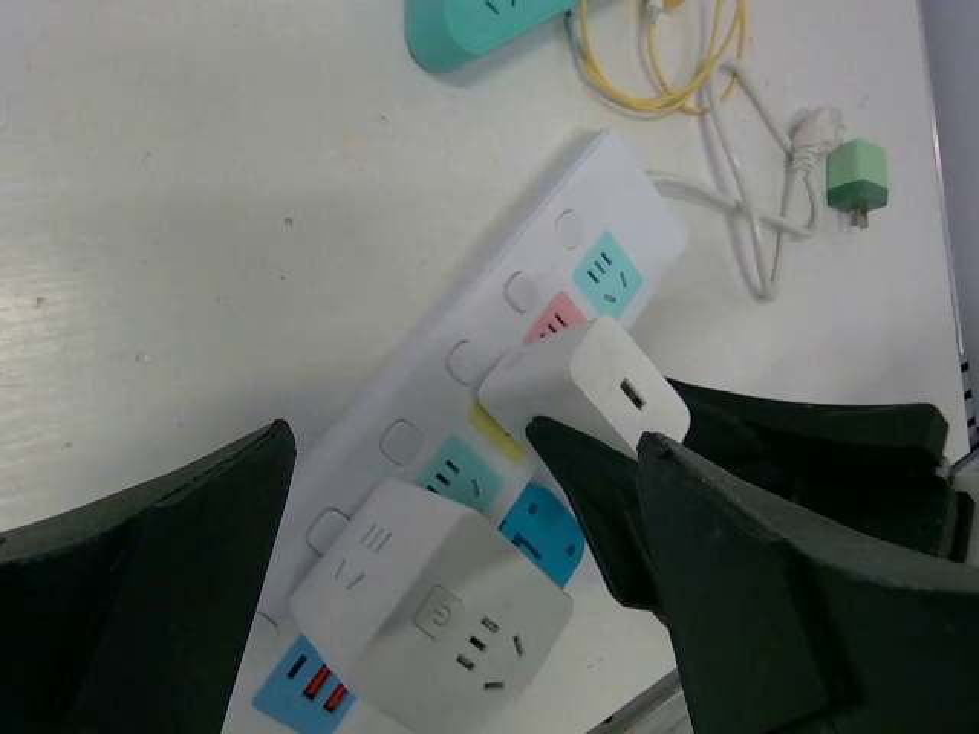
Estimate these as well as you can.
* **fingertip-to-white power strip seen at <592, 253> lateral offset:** Right: 0.054m
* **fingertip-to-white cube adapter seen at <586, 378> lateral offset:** Right: 0.037m
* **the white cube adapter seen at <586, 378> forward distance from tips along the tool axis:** 0.041m
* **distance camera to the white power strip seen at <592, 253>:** 0.284m
